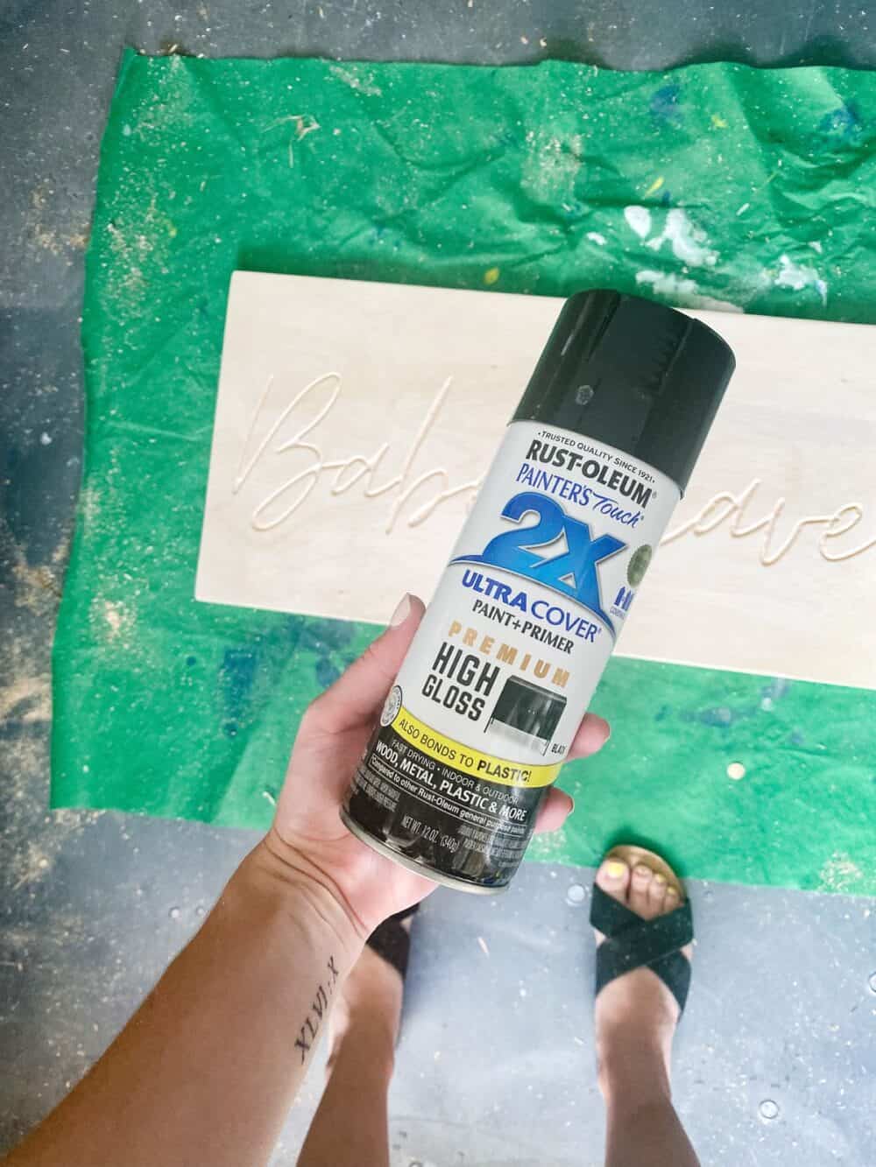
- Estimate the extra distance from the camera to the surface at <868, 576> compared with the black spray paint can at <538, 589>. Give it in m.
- Approximately 0.157 metres.
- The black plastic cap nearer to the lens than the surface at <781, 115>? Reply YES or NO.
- YES.
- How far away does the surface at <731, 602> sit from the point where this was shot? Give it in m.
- Approximately 0.496 metres.
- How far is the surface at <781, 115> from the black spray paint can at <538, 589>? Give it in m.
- Approximately 0.315 metres.
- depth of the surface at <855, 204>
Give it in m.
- Approximately 0.498 metres.
